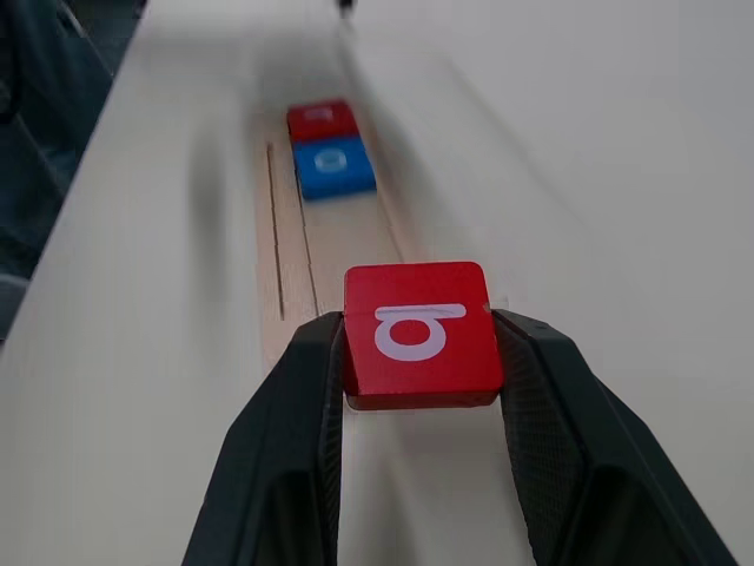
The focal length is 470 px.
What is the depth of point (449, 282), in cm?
10.4
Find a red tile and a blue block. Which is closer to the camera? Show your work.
Red tile: pixel (420, 324), depth ≈ 9.6 cm
Blue block: pixel (333, 168), depth ≈ 19.9 cm
Compare the depths: 9.6 < 19.9
Answer: red tile
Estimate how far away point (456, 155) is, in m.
0.231
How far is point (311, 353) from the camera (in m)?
0.078
